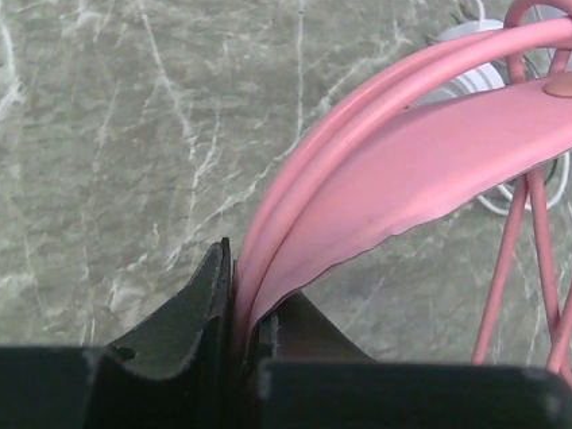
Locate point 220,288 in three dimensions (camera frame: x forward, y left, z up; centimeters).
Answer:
(10.8, 1.3, -1.5)

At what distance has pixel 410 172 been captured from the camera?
0.098 m

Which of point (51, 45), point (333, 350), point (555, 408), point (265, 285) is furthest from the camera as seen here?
point (51, 45)

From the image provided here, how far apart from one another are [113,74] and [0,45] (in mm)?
81

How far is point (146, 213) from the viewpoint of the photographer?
395mm

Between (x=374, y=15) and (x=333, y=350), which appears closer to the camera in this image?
(x=333, y=350)

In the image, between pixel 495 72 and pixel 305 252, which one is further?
pixel 495 72

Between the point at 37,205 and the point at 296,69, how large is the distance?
0.846 ft

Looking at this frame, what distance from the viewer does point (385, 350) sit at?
1.544 feet

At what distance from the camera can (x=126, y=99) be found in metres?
0.405

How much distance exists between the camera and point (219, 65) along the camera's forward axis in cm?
45.1

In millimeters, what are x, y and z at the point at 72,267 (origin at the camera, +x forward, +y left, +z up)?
(362, 148, -37)

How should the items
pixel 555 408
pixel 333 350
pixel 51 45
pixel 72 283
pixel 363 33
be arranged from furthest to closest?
pixel 363 33 → pixel 51 45 → pixel 72 283 → pixel 333 350 → pixel 555 408

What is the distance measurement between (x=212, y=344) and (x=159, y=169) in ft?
1.112

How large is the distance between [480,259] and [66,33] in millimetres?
442

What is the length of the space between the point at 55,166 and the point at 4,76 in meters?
0.074

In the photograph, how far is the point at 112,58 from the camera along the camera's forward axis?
40.7cm

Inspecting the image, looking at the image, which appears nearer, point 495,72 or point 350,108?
point 350,108

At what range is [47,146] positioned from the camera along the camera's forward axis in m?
0.370

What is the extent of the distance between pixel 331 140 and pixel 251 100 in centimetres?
36.7

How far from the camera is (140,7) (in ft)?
1.402

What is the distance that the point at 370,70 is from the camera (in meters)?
0.534

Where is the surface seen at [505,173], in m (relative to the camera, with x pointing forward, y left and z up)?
(0.094, -0.039, 0.007)
